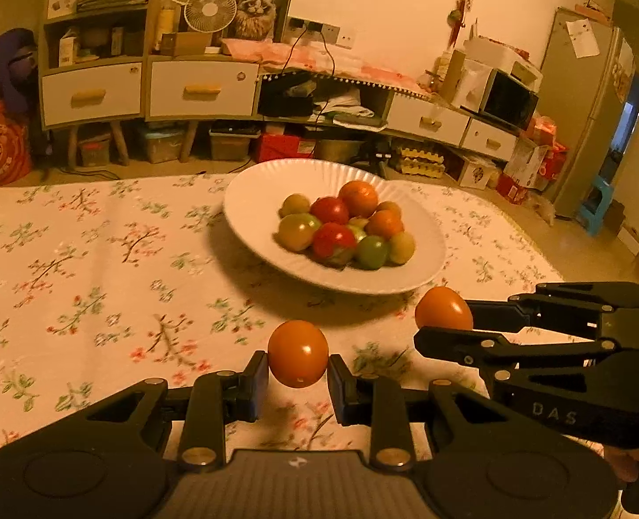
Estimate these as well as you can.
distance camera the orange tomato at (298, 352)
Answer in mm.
141 mm

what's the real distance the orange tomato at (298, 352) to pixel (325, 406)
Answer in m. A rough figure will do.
0.07 m

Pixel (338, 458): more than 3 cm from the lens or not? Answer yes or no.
yes

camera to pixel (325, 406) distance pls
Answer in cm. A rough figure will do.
19 cm

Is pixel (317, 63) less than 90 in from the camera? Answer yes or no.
yes

